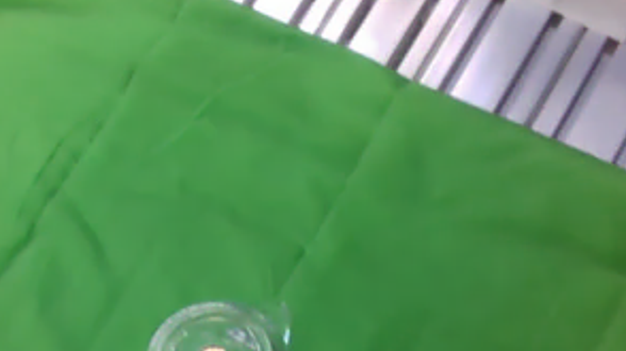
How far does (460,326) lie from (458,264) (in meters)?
0.04

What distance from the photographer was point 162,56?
2.290 feet

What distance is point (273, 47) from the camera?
27.10 inches

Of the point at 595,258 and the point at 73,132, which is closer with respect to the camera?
the point at 595,258

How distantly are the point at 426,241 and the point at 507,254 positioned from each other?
0.162 ft

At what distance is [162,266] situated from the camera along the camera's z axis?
640 millimetres

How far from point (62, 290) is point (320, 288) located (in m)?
0.18

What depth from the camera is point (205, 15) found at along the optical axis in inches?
27.73

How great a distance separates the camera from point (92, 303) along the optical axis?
0.64 m

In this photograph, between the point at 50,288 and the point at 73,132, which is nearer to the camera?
the point at 50,288

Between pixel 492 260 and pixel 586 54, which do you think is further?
pixel 586 54

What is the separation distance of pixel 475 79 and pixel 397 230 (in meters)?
0.12

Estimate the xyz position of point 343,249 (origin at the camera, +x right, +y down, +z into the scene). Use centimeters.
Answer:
(2.0, 4.9, 63.0)

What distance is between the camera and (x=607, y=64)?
661 millimetres

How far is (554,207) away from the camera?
62.0 cm

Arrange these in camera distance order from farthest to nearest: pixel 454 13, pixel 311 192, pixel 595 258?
pixel 454 13 > pixel 311 192 > pixel 595 258

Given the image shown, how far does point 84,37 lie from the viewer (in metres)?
0.71

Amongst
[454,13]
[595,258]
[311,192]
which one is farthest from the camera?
[454,13]

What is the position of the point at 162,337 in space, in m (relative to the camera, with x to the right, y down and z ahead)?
(-0.073, 0.079, 0.462)

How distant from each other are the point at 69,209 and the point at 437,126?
10.19 inches

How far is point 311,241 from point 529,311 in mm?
140

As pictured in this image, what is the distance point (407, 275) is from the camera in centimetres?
61.9

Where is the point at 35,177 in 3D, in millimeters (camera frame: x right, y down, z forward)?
(-199, 1, 675)
